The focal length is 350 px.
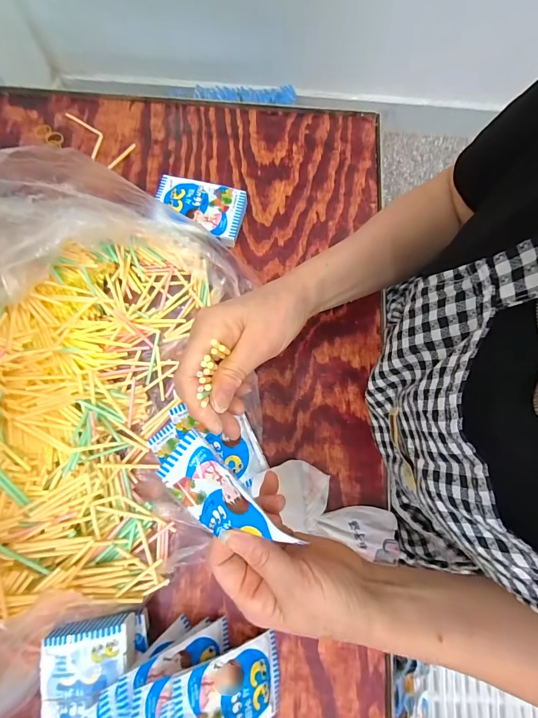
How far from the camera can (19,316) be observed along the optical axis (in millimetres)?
355

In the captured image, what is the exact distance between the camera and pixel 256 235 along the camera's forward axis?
0.444 meters

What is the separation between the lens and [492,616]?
0.887 ft

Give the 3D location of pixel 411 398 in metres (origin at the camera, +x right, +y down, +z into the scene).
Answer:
(0.098, 0.027, 0.244)

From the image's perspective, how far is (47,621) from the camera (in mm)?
307

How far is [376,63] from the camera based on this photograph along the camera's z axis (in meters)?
0.983

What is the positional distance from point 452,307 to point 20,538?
40.0cm

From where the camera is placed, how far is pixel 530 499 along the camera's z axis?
0.186 metres

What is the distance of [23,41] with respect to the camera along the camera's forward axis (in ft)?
3.038

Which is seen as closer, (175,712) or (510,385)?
(510,385)

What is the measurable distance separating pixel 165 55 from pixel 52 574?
4.262 feet

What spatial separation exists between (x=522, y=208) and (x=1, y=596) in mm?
492

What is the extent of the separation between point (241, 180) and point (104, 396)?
31.8 cm

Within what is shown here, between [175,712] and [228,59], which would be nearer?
[175,712]

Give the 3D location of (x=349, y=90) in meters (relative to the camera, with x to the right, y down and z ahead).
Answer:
(0.250, -0.837, 1.077)

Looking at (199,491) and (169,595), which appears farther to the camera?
(169,595)

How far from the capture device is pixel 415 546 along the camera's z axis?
360mm

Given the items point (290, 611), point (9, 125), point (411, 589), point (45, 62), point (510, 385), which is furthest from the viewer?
point (45, 62)

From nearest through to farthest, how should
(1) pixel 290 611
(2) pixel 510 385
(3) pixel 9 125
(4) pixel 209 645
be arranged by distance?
1. (2) pixel 510 385
2. (1) pixel 290 611
3. (4) pixel 209 645
4. (3) pixel 9 125

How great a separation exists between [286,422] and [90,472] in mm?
206

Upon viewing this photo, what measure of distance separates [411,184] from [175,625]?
1.324m

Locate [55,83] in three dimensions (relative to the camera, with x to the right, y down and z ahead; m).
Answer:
(-0.648, -0.837, 1.034)

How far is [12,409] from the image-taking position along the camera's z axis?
341 mm
